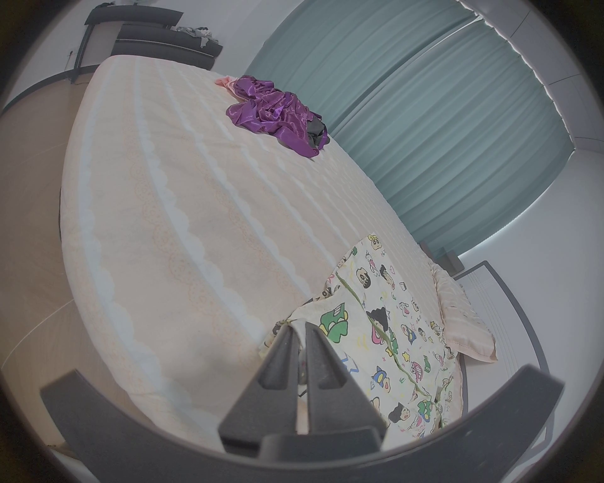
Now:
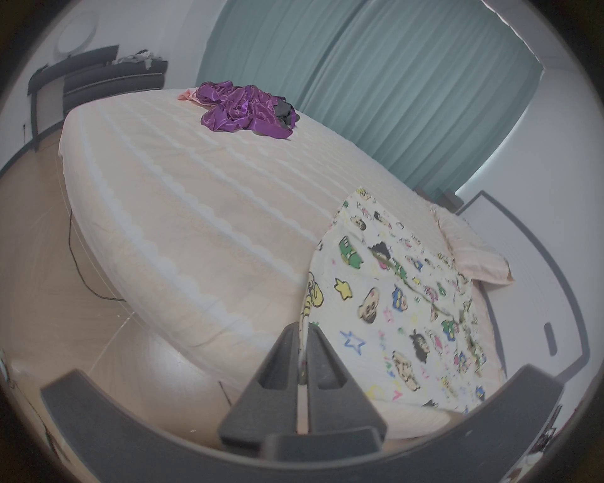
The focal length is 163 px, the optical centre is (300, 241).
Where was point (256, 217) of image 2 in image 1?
[243, 246]
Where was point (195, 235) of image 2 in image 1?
[151, 251]
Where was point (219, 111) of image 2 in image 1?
[249, 107]
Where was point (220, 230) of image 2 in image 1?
[187, 253]
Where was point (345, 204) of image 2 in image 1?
[354, 251]
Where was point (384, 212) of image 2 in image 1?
[390, 267]
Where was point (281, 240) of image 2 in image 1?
[264, 288]
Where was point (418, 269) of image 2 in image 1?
[410, 341]
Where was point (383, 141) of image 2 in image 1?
[402, 188]
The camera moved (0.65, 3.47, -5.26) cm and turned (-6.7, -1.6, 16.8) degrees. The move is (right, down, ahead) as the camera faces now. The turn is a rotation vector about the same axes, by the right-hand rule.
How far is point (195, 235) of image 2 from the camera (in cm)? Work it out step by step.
Match in image 1: (151, 251)
Lens distortion: too large to triangulate
Depth by eye: about 15.5 cm
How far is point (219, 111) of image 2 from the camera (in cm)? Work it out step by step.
Match in image 1: (249, 107)
Lens distortion: too large to triangulate
Depth by eye: about 31.7 cm
